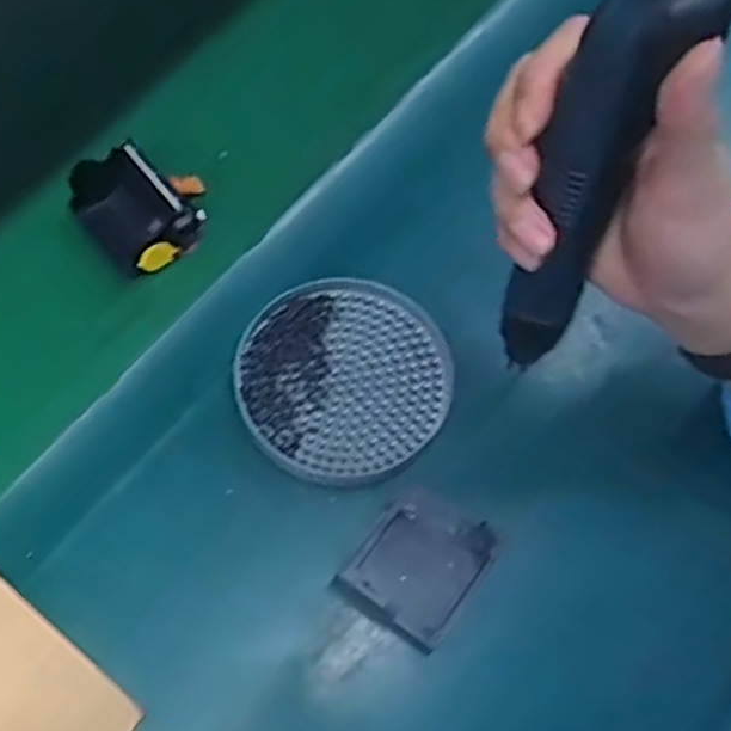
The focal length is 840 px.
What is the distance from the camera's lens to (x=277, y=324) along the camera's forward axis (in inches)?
18.35

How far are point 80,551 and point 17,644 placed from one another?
0.182ft

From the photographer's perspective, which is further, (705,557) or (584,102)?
(705,557)

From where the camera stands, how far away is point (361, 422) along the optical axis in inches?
17.61

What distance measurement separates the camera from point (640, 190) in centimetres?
33.3

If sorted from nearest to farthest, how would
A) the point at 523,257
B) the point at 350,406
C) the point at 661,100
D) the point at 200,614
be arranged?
the point at 661,100, the point at 523,257, the point at 200,614, the point at 350,406

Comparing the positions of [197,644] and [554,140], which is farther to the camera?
[197,644]

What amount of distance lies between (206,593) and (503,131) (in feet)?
0.82

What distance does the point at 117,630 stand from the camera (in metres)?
0.40

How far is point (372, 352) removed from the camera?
1.527ft

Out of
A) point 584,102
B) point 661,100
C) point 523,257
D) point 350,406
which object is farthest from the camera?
point 350,406

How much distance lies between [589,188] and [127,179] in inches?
10.73

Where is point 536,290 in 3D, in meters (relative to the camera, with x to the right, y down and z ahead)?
(0.076, -0.032, 0.397)

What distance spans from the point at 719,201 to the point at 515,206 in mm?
73

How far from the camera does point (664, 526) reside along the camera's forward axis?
46.2 centimetres

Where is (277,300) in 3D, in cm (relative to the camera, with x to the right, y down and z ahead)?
(-5.0, -3.6, 47.5)

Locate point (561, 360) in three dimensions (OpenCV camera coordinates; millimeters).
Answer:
(107, -1, 487)

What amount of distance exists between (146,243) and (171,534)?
16.9 cm

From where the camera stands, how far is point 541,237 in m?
0.35

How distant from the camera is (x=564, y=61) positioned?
0.32m

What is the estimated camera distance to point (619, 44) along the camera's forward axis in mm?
304

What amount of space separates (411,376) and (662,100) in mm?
205
